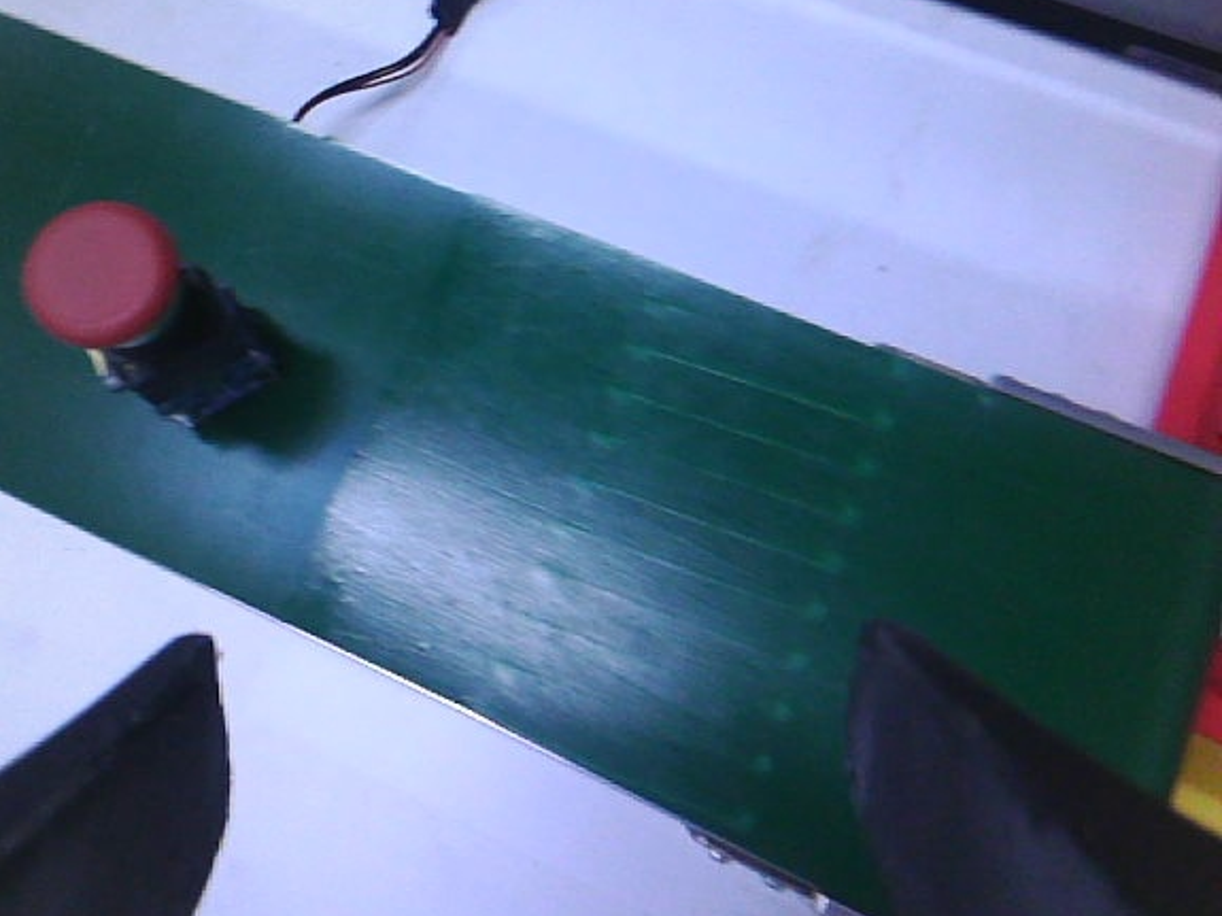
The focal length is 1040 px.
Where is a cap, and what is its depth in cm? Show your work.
Location: (100, 266)
Endpoints: (24, 274), (177, 274)
Apparent size = 177 - 24 = 153 px
True size ≈ 3.7 cm
Distance = focal length · true size / apparent size = 1040 · 3.7 / 153 = 25.2 cm
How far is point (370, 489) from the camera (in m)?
0.31
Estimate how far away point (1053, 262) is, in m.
0.39
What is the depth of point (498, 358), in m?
0.32
